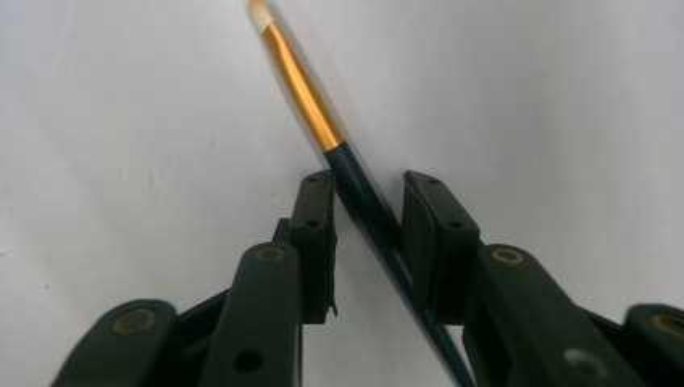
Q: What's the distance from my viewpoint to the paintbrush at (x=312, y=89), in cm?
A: about 9.8 cm
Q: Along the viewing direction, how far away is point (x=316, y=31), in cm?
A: about 9.5 cm
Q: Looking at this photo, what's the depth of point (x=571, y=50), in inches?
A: about 3.8 in
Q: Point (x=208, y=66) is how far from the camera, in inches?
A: about 3.8 in
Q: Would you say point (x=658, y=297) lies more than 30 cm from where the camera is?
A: nope
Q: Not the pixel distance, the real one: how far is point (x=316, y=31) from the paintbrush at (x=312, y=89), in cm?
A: about 1.5 cm
